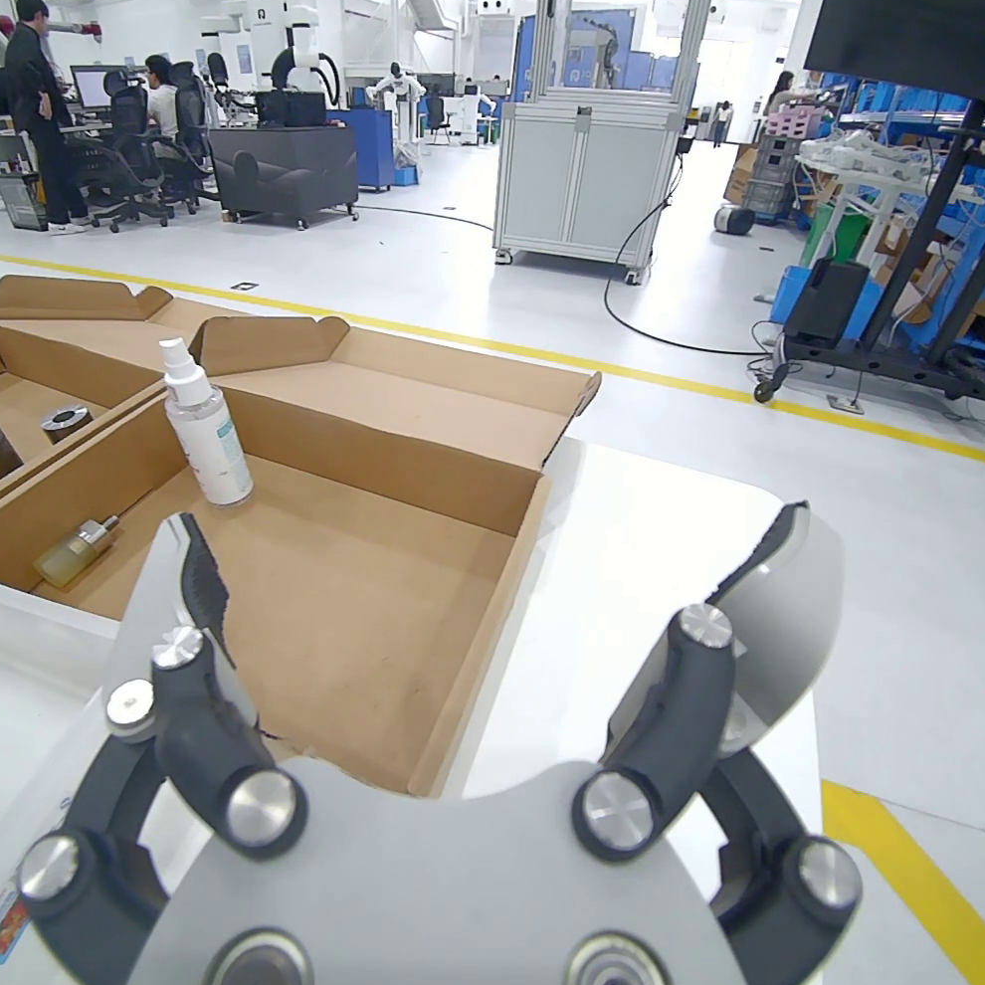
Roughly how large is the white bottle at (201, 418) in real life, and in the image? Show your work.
Physical size ≈ 13.3 cm
Opposite edges: (166, 340), (239, 502)
Size in the image = √((239 - 166)² + (502 - 340)²) = 178 px
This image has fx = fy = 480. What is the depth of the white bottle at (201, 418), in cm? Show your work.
Depth = focal length × physical size / size in the image = 480 × 13.3 / 178 = 35.9 cm
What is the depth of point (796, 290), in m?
2.186
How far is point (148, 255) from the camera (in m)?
2.944
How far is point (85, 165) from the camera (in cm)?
343.0
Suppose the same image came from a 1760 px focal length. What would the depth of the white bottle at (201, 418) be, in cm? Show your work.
Depth = focal length × physical size / size in the image = 1760 × 13.3 / 178 = 131.5 cm
